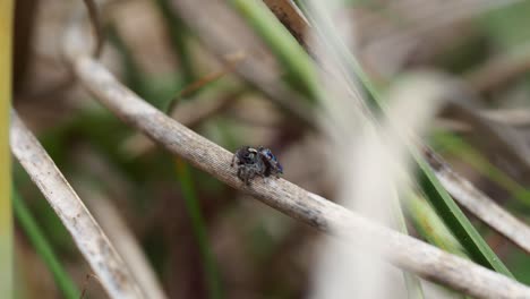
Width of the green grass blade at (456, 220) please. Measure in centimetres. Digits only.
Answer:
0.2
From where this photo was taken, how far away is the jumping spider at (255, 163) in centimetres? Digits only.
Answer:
9.7
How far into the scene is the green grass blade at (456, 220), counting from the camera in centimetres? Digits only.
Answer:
9.4
